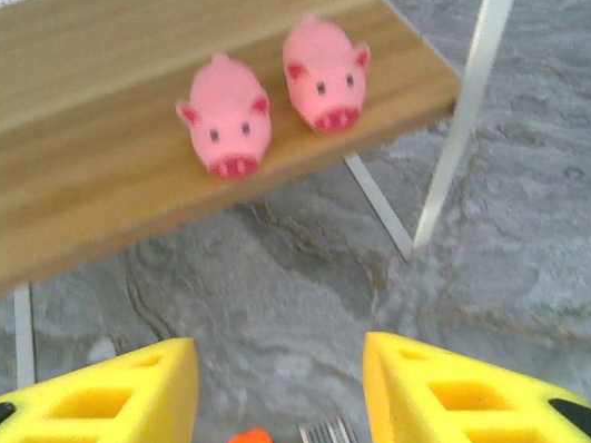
Prompt: With the wooden board at (57, 158) as the goal, is the required motion of the small pink plastic pig-like toy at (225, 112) to the left or to the right in the image?
Response: left

Prompt: Is the measured width of the small pink plastic pig-like toy above 6 centimetres? Write 1 for yes and 0 for no.
Response: 0

